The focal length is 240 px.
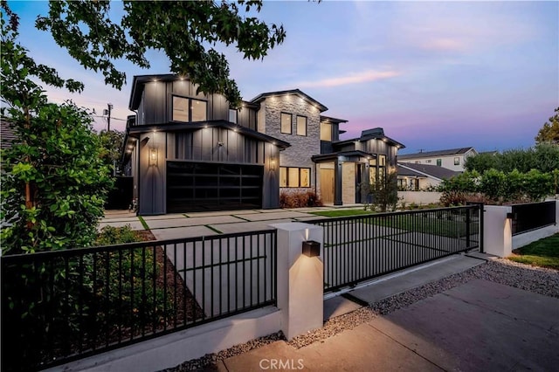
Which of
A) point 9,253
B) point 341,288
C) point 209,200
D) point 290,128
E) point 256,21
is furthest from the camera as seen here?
point 290,128

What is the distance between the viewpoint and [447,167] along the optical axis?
41594mm

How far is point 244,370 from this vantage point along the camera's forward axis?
1.99 meters

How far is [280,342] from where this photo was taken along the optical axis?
2.40 m

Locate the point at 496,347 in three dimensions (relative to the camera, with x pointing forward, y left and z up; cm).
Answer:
(234, -211, -157)

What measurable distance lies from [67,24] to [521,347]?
24.1 feet

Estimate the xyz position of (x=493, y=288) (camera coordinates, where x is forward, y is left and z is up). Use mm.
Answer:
(3736, -3323, -1597)

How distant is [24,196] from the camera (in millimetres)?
2006

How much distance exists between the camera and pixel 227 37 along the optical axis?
2746 mm

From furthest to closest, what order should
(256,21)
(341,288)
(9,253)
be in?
(341,288) → (256,21) → (9,253)

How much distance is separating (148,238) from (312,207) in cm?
1022

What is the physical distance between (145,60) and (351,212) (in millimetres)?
10179

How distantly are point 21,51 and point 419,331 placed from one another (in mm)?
4627

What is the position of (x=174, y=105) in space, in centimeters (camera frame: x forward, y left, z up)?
(1246, 546, 419)

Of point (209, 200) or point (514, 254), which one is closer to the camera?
point (514, 254)

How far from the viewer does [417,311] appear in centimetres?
304

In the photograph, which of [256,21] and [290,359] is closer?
[290,359]

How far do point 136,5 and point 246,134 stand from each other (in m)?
9.33

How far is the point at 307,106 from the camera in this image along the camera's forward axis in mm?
16766

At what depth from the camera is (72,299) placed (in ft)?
6.73

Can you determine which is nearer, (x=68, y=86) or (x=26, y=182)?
(x=26, y=182)

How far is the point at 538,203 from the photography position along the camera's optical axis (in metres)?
7.24

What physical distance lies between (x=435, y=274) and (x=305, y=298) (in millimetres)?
3001
